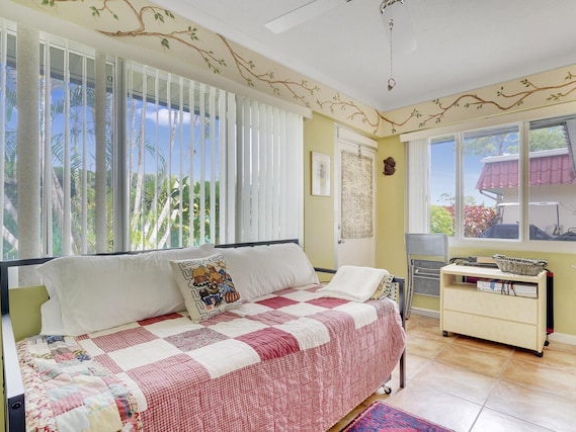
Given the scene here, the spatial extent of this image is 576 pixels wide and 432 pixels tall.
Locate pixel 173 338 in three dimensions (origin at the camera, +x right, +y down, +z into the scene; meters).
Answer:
(-0.52, 0.56, 1.43)

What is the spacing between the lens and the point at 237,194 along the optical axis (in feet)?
8.30

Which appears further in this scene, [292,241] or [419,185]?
[419,185]

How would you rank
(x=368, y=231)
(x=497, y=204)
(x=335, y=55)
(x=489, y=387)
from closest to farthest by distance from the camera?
(x=489, y=387)
(x=335, y=55)
(x=497, y=204)
(x=368, y=231)

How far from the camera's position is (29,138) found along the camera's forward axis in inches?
62.0

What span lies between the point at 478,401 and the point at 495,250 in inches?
72.5

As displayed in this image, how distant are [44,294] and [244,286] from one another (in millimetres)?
1093

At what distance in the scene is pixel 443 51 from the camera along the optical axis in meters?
2.74

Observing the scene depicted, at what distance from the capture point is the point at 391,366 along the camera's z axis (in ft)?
6.86

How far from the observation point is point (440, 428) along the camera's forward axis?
1745 millimetres

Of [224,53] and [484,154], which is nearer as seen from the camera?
[224,53]

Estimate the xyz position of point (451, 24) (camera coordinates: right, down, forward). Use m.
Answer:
(1.22, -1.43, 2.33)

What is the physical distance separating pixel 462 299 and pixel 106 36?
3560 millimetres

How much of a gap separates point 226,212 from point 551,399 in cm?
253

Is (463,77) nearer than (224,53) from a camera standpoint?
No

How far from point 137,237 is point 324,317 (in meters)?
1.24

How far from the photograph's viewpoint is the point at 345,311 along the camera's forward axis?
73.4 inches

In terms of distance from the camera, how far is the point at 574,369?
2.42 metres

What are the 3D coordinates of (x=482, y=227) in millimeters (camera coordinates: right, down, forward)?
(2166, 123, 3482)

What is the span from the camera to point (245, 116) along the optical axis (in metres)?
2.58

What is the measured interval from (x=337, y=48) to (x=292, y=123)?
0.75 m

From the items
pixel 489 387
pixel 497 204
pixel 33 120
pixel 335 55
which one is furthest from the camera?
pixel 497 204

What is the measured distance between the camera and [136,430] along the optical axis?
0.95 m
